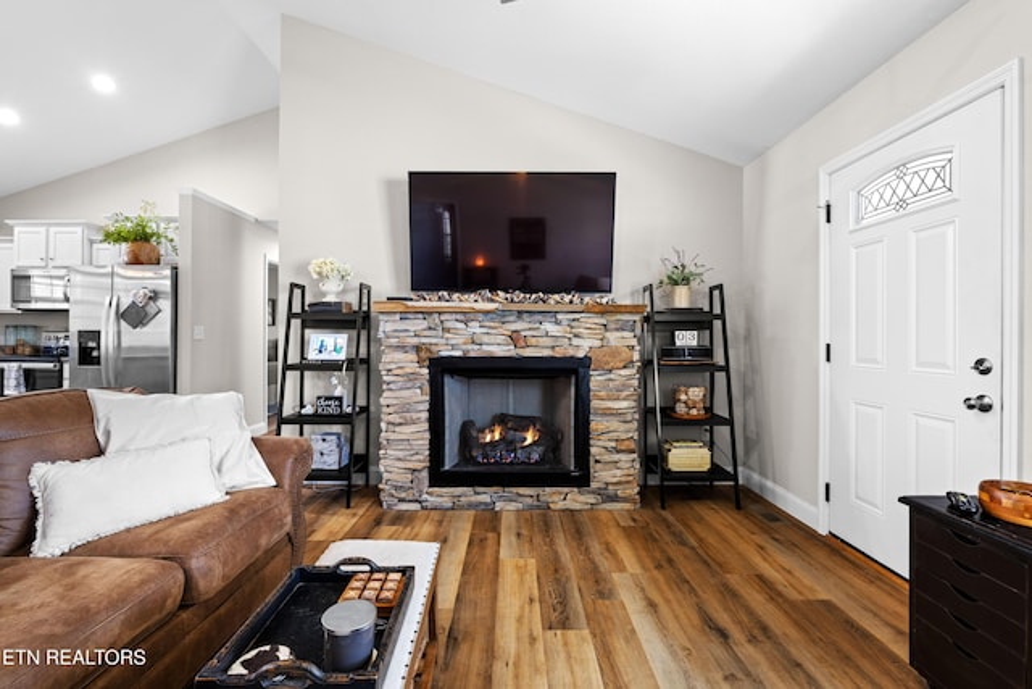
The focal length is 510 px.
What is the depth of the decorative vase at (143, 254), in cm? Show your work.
Opposite edges: (125, 253), (160, 253)
Real size ≈ 29.9 cm
Size in the image = 160 - 125 = 35 px
Distance from the camera = focal length × real size / size in the image = 510 × 29.9 / 35 = 435.7 cm
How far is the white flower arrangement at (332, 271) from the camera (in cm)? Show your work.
Opposite edges: (307, 268), (351, 270)
Real size ≈ 30.7 cm
Size in the image = √((351 - 307)² + (270 - 268)²) = 44 px
Distance from the camera = focal length × real size / size in the image = 510 × 30.7 / 44 = 355.8 cm
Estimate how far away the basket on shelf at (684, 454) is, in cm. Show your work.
Opposite edges: (663, 456), (711, 456)
Real size ≈ 32.6 cm
Size in the image = 711 - 663 = 48 px
Distance from the camera = focal length × real size / size in the image = 510 × 32.6 / 48 = 346.4 cm
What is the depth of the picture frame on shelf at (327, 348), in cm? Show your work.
Opposite edges: (306, 346), (348, 347)
Real size ≈ 29.9 cm
Size in the image = √((348 - 306)² + (347 - 346)²) = 42 px
Distance from the camera = focal length × real size / size in the image = 510 × 29.9 / 42 = 363.1 cm
